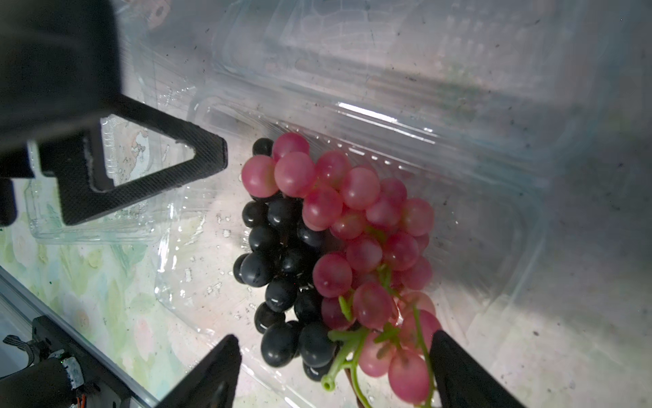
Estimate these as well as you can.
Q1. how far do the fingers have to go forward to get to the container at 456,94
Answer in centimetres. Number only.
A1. 8.1

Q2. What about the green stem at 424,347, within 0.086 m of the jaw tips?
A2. yes

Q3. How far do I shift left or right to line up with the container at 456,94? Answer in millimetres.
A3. right 72

